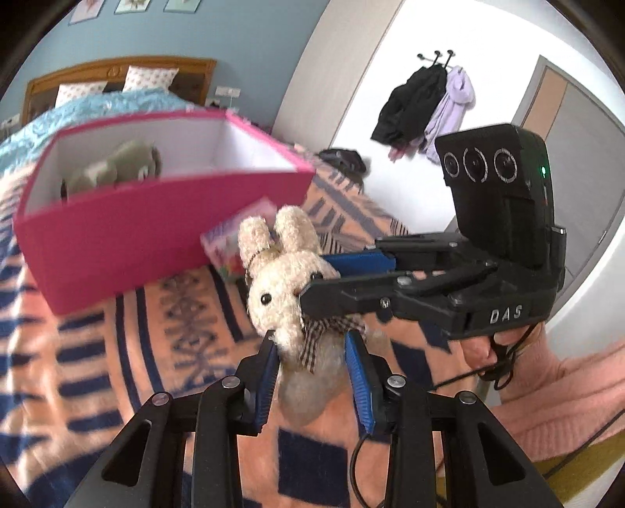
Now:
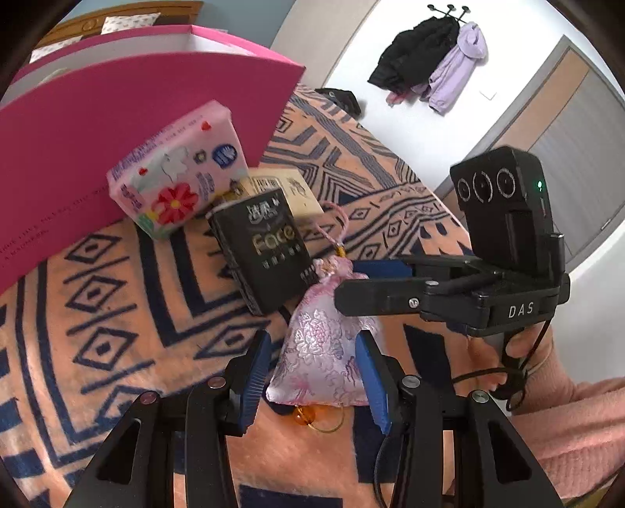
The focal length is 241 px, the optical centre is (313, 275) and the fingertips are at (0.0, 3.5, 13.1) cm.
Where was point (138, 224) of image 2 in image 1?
[217, 271]
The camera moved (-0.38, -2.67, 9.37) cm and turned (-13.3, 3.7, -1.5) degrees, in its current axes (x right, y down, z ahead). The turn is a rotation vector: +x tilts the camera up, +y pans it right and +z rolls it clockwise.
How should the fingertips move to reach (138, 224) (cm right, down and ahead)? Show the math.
In image 1: (217, 271)
Lens distortion: too large to triangulate
Estimated depth ≈ 10.2 cm
Right of the camera ≈ -9.4 cm
Down from the camera ≈ -2.8 cm
Offset = (right, down, depth) - fingertips = (-9.4, -2.8, 10.2) - (0.0, 3.5, 13.1) = (-9.4, -6.3, -2.9) cm
If I closed now, would that point be between the fingertips? no
